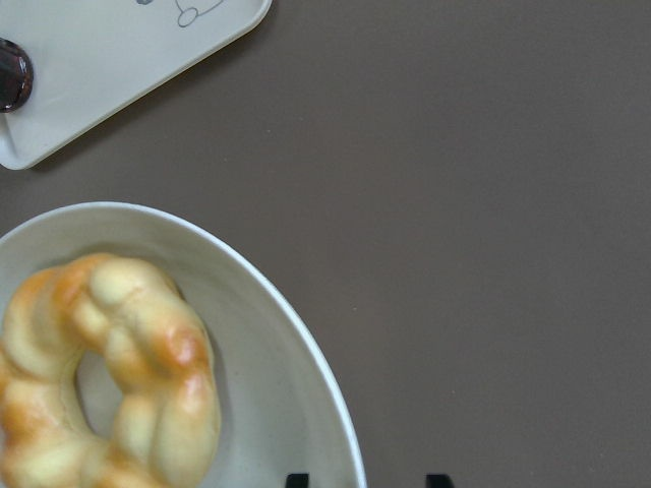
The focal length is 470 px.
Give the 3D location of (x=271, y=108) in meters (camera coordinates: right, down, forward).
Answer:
(-0.041, -0.100, 0.349)

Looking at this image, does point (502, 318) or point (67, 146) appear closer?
point (502, 318)

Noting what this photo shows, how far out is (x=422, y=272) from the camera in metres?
0.32

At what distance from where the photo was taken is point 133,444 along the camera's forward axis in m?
0.17

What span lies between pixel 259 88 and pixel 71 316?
0.745ft

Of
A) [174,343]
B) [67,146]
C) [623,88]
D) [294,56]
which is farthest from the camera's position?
[67,146]

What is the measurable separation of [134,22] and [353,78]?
19.7 cm

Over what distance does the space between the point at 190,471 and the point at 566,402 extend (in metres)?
0.23

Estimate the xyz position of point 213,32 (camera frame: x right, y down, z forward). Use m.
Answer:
(-0.088, -0.162, 0.362)

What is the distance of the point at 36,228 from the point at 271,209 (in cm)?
18.5

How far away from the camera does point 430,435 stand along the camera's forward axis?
0.32 m

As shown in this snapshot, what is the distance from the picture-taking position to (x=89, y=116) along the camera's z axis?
0.41 metres

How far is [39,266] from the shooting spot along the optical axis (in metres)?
0.22

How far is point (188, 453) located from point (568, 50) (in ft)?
0.97

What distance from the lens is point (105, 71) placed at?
0.40m

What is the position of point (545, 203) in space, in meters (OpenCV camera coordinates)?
(0.135, -0.024, 0.290)

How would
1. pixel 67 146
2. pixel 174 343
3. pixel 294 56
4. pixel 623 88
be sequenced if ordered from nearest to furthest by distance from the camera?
pixel 174 343 < pixel 623 88 < pixel 294 56 < pixel 67 146

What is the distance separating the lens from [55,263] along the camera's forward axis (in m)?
0.21

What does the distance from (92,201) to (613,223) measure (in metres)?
0.40

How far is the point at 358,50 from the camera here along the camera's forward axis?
32.6 cm

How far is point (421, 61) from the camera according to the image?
31.2 centimetres

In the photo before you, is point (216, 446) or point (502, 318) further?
point (502, 318)

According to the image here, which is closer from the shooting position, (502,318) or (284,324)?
(284,324)
